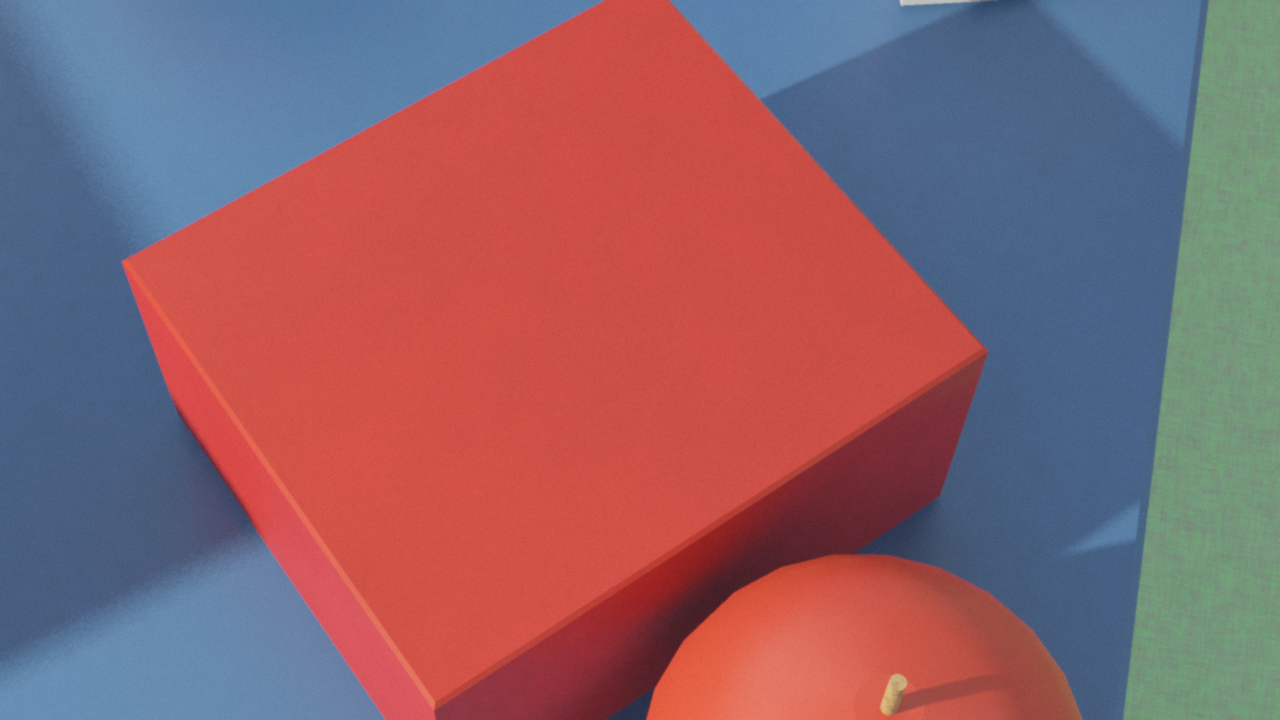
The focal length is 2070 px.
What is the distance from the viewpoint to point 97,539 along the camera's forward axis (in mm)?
385

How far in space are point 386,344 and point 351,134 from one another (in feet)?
0.336

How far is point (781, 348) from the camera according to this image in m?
0.343

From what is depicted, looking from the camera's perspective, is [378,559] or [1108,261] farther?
[1108,261]

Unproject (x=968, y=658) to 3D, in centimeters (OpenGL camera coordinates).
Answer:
(4.9, -4.5, -30.9)

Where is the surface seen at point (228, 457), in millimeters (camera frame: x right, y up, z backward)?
(-73, -17, -365)

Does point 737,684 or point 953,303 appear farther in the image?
point 953,303

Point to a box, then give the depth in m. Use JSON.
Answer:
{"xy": [555, 370], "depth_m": 0.340}

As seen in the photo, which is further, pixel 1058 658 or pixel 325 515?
pixel 1058 658

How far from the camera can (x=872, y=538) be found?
386 millimetres

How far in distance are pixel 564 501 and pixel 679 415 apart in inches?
0.95

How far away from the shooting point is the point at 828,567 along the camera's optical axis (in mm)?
325

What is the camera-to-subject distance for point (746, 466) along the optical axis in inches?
13.09

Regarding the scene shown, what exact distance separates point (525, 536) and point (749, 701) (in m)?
0.045

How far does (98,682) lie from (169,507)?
0.118ft

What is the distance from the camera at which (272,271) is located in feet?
1.144

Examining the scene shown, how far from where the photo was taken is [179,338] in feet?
1.123

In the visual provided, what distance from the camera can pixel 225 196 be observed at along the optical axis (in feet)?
1.391
